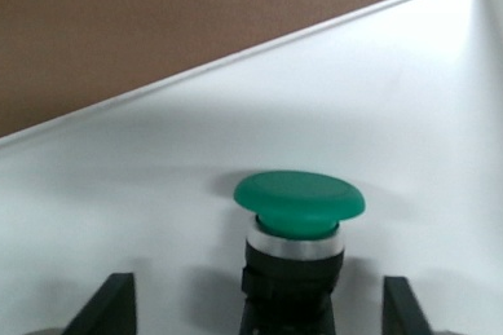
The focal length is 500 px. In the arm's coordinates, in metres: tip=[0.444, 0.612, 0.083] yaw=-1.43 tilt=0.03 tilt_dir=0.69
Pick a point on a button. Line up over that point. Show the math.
Button: pixel (294, 286)
Going straight down, the gripper lands at: (263, 295)
Gap right in the image ≈ 0.010 m
Gap up in the image ≈ 0.009 m
Image right, in the arm's axes = (cos(yaw), sin(yaw)) = (cos(-1.43), sin(-1.43)) = (0.140, -0.990)
Image up, in the arm's axes = (-sin(yaw), cos(yaw)) = (0.990, 0.140)
Move = gap right * image right + gap up * image up = 0.010 * (0.140, -0.990) + 0.009 * (0.990, 0.140) = (0.010, -0.009) m
New position = tip + move = (0.444, 0.612) + (0.010, -0.009) = (0.454, 0.603) m
Length of the move = sqrt(0.010^2 + (-0.009)^2) = 0.013 m
Lined up before the move (within 0.02 m)? 0.013 < 0.02, so yes
